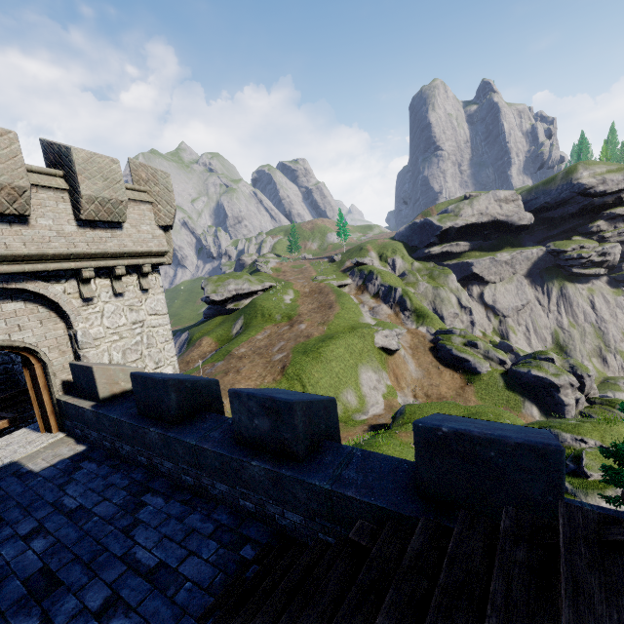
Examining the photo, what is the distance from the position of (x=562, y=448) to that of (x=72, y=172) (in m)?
11.3

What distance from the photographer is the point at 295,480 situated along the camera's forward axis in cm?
429

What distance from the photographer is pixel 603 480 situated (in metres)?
13.0

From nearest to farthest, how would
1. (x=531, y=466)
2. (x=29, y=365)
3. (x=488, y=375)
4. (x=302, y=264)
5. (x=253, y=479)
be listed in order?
(x=531, y=466) < (x=253, y=479) < (x=29, y=365) < (x=488, y=375) < (x=302, y=264)

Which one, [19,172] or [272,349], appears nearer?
[19,172]

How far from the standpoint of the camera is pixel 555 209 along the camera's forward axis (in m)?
65.4

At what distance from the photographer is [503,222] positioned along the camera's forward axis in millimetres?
65000

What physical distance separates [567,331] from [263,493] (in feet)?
250

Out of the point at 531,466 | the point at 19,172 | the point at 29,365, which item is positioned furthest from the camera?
the point at 29,365

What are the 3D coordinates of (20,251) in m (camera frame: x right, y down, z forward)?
(-6.88, -1.44, 7.38)

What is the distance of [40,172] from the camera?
789 cm

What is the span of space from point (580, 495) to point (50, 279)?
24.4 m

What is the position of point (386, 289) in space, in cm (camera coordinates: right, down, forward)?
(1287, -395, 5384)

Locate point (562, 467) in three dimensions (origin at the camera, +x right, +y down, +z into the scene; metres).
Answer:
(2.30, 1.43, 2.86)

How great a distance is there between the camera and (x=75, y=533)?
16.8 feet

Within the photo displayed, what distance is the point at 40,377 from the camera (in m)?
8.41

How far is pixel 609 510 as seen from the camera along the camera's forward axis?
3.24 m

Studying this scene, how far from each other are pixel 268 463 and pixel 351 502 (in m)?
1.39

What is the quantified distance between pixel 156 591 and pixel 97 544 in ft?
5.09

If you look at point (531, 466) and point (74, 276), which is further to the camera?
point (74, 276)

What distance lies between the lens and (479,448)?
3.20m

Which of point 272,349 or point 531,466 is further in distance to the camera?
point 272,349

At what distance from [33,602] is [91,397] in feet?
15.4
